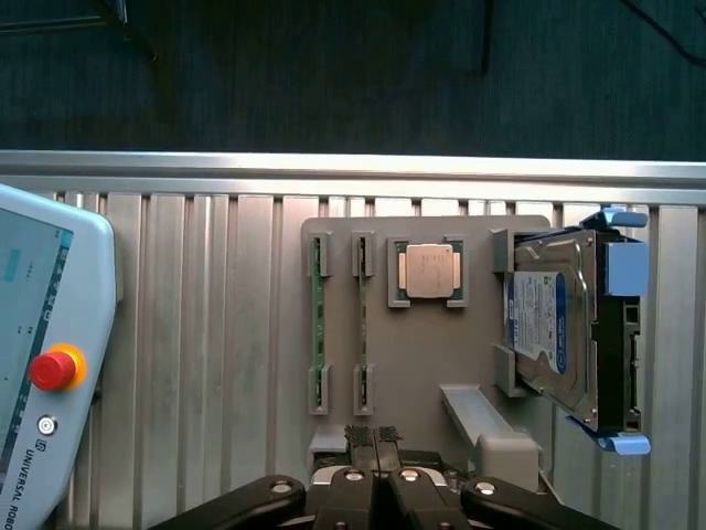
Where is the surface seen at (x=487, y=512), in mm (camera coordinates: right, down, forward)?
(30, 54, 97)

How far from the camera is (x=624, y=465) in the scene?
365 mm

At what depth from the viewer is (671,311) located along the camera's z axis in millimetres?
364

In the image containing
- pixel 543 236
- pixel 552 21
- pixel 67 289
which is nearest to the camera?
pixel 543 236

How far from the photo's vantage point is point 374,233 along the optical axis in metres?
0.36

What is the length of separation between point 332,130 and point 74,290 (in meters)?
0.98

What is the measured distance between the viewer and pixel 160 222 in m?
0.38

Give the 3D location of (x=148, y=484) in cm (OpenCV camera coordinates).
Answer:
(-18.1, 19.0, 38.2)

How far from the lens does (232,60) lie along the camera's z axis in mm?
1239

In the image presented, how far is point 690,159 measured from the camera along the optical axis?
119.0 cm

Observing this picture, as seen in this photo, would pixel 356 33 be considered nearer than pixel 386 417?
No

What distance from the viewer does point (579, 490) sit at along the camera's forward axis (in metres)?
0.37

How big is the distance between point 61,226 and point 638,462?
1.695 ft

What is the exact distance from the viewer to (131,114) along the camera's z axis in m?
1.24

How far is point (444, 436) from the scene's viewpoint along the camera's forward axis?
0.36 m

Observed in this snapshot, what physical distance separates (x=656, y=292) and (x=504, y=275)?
13.7 cm

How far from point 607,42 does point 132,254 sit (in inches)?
54.36

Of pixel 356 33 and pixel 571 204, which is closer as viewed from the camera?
pixel 571 204

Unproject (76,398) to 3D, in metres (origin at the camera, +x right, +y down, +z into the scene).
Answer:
(-0.221, 0.103, 0.345)

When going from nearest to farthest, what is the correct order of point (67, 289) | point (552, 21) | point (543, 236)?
point (543, 236) < point (67, 289) < point (552, 21)

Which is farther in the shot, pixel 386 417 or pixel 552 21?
pixel 552 21

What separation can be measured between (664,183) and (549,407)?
8.41 inches

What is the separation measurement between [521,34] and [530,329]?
1208mm
